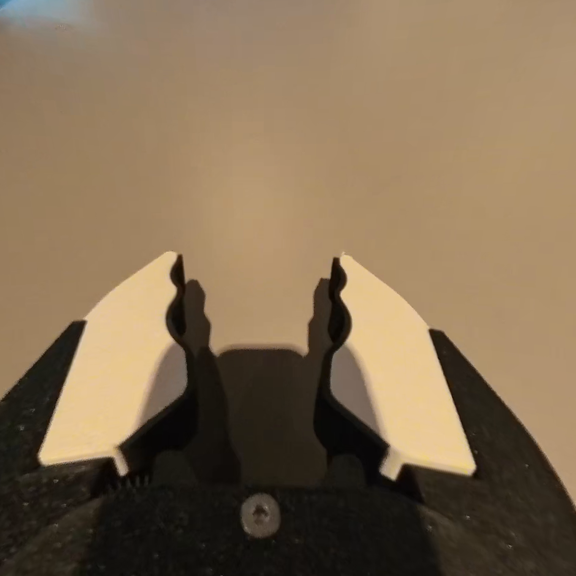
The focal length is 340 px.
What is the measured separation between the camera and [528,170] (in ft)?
0.662

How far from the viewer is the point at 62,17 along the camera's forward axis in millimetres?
291

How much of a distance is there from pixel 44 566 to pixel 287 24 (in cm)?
33.9

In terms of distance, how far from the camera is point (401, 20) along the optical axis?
0.264 m

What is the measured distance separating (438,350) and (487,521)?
36 mm

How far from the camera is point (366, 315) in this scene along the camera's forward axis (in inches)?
3.70

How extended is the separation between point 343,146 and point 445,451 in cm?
19.1

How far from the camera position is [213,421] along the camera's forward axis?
0.497 feet

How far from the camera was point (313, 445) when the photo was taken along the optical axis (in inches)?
5.80

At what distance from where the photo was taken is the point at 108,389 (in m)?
0.068

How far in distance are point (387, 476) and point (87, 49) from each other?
0.367 m

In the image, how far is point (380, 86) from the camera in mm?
235

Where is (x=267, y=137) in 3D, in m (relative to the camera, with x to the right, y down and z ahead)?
(-0.015, -0.100, 0.220)

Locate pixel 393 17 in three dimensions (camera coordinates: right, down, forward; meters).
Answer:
(0.080, -0.210, 0.266)

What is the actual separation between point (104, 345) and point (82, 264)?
13.4 cm

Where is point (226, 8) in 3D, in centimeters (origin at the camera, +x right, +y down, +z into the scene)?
(-5.4, -24.2, 28.3)

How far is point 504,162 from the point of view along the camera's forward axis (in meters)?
0.205
